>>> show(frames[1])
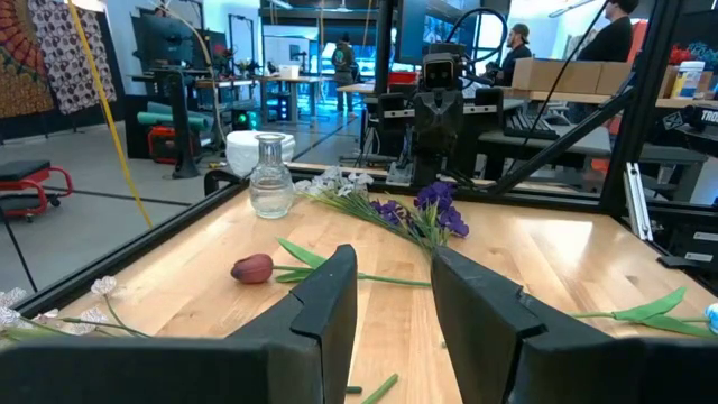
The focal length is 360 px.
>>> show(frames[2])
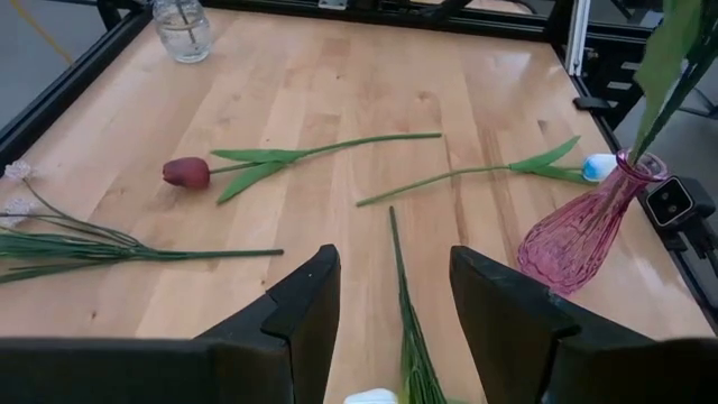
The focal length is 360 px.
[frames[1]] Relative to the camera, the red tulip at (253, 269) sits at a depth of 41.0 cm.
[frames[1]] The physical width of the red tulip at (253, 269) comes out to 4.5 cm.
